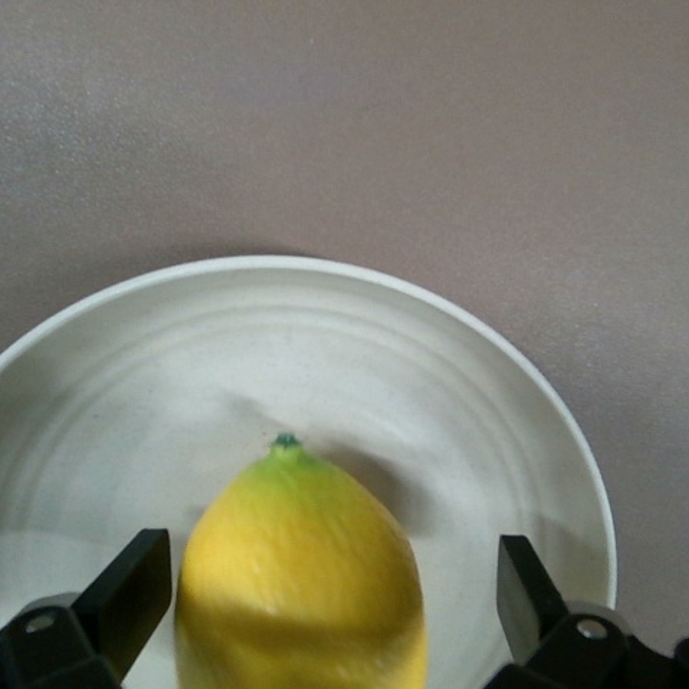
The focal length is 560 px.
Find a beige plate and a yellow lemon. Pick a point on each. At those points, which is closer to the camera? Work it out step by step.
Beige plate: at (481, 389), depth ≈ 15.9 cm
Yellow lemon: at (302, 574), depth ≈ 12.1 cm
Compare the depths: 12.1 < 15.9
Closer to the camera: yellow lemon
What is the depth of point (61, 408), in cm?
14.8
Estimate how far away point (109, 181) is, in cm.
15.4
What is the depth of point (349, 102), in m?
0.157
